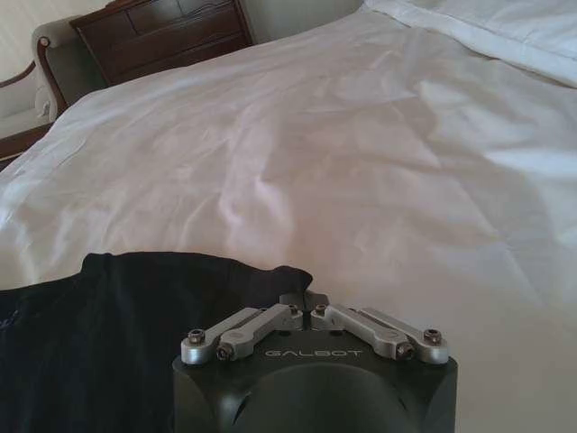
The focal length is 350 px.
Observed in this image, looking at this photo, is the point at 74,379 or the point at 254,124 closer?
the point at 74,379

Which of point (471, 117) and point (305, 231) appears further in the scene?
point (471, 117)

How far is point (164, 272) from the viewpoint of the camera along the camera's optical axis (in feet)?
1.17

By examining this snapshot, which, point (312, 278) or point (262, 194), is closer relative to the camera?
point (312, 278)

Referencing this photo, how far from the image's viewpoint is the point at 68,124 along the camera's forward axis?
1007 millimetres

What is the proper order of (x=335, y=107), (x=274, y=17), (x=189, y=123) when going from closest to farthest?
(x=335, y=107) → (x=189, y=123) → (x=274, y=17)

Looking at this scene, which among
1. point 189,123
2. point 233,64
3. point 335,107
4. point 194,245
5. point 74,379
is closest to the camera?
point 74,379

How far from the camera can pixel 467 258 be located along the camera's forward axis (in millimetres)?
281

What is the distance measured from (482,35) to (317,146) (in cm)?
35.8

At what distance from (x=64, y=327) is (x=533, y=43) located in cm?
65.0

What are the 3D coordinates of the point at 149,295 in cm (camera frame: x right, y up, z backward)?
(-12.9, -7.2, -33.5)

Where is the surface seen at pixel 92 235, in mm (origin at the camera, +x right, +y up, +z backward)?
(-256, -22, -469)

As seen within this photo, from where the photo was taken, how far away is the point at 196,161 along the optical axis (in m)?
0.54

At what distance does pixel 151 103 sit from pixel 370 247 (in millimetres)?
770

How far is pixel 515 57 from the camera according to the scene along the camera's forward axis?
1.632 ft

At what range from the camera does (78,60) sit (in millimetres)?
2601

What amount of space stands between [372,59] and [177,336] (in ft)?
2.00

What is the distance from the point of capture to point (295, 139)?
49.4 centimetres

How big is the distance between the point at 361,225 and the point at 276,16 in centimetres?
300.1

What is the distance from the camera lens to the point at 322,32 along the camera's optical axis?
1051mm

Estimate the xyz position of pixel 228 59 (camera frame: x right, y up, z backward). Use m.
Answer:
(-0.171, 0.492, -1.076)

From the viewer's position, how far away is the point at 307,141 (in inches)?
19.07

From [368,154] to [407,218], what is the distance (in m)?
0.12
